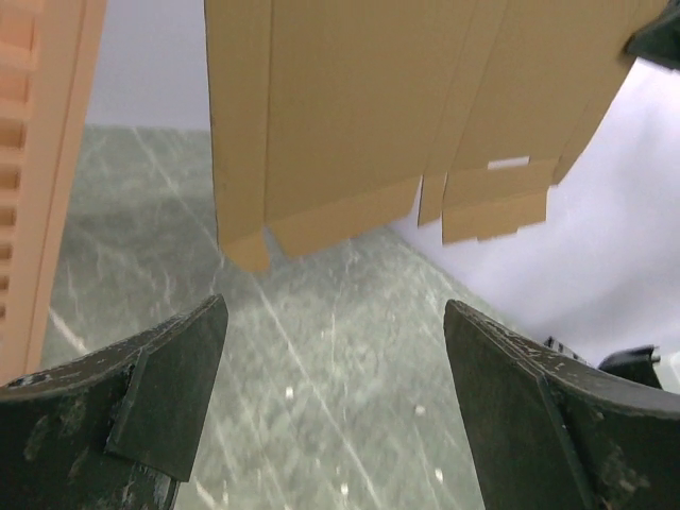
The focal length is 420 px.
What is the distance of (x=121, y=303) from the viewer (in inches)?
14.53

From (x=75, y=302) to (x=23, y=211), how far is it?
7.44 inches

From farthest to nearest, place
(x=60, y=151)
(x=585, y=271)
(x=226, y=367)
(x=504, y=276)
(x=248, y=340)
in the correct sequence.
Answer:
1. (x=504, y=276)
2. (x=585, y=271)
3. (x=248, y=340)
4. (x=226, y=367)
5. (x=60, y=151)

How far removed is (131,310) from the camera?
1.206ft

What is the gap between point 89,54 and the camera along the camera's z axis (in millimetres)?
161

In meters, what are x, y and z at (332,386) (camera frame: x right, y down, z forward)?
(-0.007, 0.127, 0.410)

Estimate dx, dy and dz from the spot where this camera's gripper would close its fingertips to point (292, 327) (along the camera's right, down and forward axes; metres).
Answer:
(-0.051, 0.057, 0.303)

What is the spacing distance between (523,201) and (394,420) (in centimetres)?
24.2

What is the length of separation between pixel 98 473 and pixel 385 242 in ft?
2.288

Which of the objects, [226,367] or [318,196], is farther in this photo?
[226,367]

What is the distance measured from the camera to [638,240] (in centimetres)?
65.9

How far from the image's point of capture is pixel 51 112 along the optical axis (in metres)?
0.167

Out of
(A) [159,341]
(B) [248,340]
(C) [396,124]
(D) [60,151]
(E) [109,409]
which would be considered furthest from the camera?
(B) [248,340]

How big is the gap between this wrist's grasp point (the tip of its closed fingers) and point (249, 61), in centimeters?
10.8

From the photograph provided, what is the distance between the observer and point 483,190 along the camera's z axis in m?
0.336

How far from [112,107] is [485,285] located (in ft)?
2.279

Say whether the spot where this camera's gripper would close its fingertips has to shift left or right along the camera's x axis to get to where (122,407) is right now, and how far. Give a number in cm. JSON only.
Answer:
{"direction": "left", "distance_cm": 4.4}

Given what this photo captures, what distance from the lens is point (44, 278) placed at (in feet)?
0.702

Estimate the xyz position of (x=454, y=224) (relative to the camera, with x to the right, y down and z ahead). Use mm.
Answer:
(94, -27, 340)

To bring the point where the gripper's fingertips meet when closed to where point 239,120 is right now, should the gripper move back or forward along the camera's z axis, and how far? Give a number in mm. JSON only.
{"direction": "forward", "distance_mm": 34}

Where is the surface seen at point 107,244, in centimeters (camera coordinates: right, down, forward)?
(-23.4, -1.3, 41.9)

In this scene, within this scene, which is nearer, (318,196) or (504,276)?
(318,196)

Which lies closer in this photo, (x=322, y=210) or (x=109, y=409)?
(x=109, y=409)

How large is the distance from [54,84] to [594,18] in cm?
32.1

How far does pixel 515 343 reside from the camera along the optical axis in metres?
0.100

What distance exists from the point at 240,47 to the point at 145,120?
599mm

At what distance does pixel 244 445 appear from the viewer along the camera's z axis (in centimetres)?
31.8
